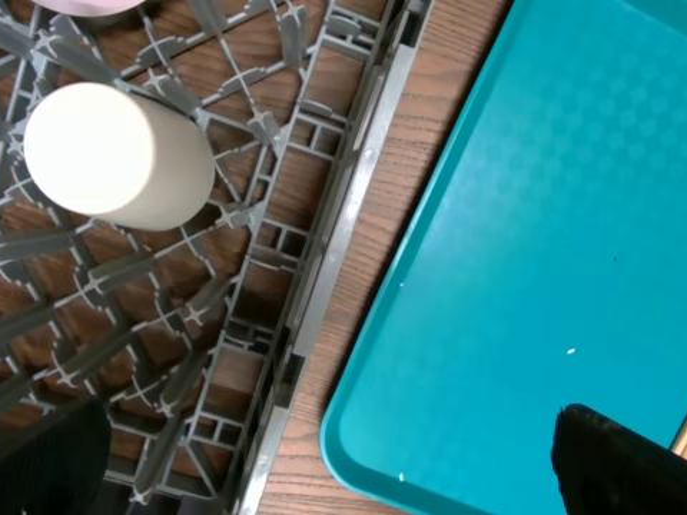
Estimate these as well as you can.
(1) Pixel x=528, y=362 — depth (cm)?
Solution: 35.4 centimetres
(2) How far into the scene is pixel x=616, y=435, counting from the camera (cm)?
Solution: 7.9 centimetres
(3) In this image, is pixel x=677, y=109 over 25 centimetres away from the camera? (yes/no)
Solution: yes
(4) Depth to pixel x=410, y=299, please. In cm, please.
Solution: 33.9 centimetres
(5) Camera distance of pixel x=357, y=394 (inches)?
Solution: 13.6 inches
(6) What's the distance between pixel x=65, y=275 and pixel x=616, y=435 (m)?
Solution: 0.332 metres
